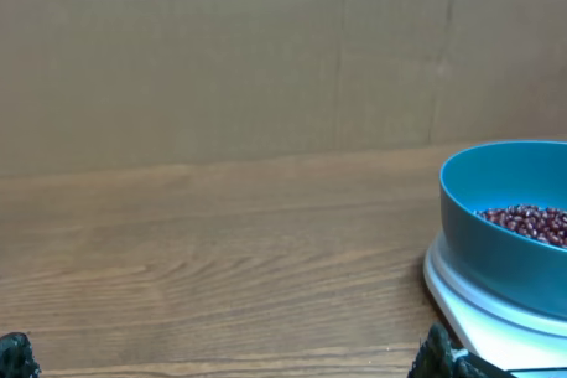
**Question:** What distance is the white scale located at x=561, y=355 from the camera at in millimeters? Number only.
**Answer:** 255

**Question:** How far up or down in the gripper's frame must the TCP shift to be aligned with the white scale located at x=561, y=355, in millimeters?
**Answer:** down: 121

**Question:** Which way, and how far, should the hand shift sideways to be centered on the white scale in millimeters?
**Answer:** right: 211

